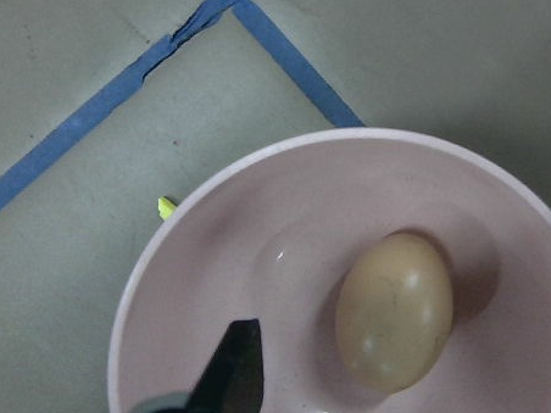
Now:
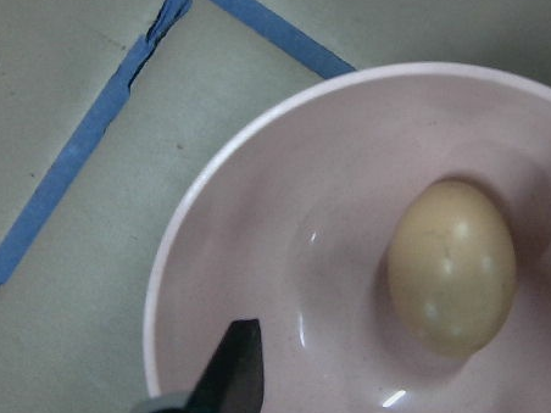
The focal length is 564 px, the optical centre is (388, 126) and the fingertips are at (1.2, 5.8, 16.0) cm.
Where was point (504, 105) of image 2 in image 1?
[476, 182]
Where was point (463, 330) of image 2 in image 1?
[392, 371]
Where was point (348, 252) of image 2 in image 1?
[305, 275]
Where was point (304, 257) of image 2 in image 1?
[265, 271]
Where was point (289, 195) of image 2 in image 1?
[267, 213]
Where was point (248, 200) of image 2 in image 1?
[232, 211]
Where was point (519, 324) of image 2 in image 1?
[441, 374]
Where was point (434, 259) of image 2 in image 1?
[382, 302]
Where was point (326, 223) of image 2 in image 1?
[293, 245]
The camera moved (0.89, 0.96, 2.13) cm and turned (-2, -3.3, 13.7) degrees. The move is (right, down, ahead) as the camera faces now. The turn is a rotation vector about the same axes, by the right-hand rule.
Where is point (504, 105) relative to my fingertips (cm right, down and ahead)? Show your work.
In image 1: (476, 182)
Lens distortion: small
With the camera's turn undone = (476, 182) rotated by (2, 3.3, -13.7) degrees = (518, 136)
Parallax in y = 136 - 105 = 31 px
Pixels from centre = 136 - 126 = 10 px
Depth = (focal length × move down - pixels from centre × move ahead) / parallax = (564 × 0.96 - 10 × 2.13) / 31 = (541.44 - 21.3) / 31 = 520.14 / 31 = 16.8 cm
Right of the camera = (x - centre x) × depth / focal length = (504 - 388) × 16.8 / 564 = 3.5 cm
Down from the camera = (y - centre y) × depth / focal length = (105 - 126) × 16.8 / 564 = -0.6 cm
Offset = (right, down, depth) - fingertips = (3.5, -0.6, 16.8) - (1.2, 5.8, 16.0) = (2.3, -6.4, 0.8) cm
If I closed now, would that point be between the fingertips? no
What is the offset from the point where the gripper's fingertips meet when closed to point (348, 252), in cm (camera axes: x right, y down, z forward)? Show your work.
In image 1: (305, 275)
Lens distortion: small
With the camera's turn undone = (305, 275) rotated by (2, 3.3, -13.7) degrees = (373, 265)
Parallax in x = 373 - 348 = 25 px
Pixels from centre = 373 - 388 = -15 px
Depth = (focal length × move right - pixels from centre × move ahead) / parallax = (564 × 0.89 - (-15) × 2.13) / 25 = (501.96 - (-31.95)) / 25 = 533.91 / 25 = 21.4 cm
Right of the camera = (x - centre x) × depth / focal length = (348 - 388) × 21.4 / 564 = -1.5 cm
Down from the camera = (y - centre y) × depth / focal length = (252 - 126) × 21.4 / 564 = 4.8 cm
Offset = (right, down, depth) - fingertips = (-1.5, 4.8, 21.4) - (1.2, 5.8, 16.0) = (-2.7, -1.0, 5.4) cm
If I closed now, would that point be between the fingertips? no
